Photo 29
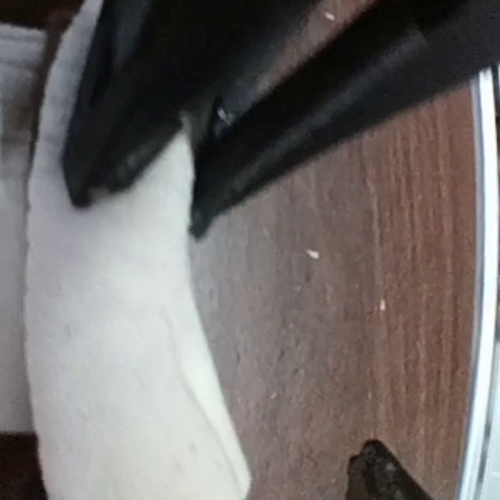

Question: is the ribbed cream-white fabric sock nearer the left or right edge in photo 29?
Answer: left

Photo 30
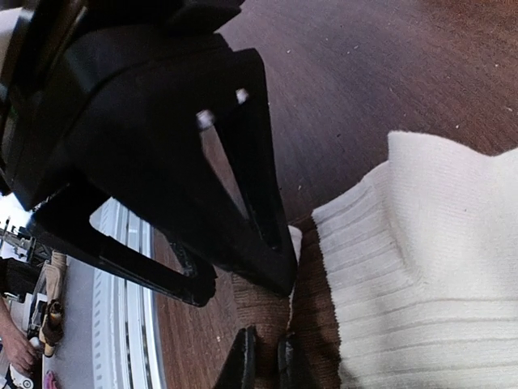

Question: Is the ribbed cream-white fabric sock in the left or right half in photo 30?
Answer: right

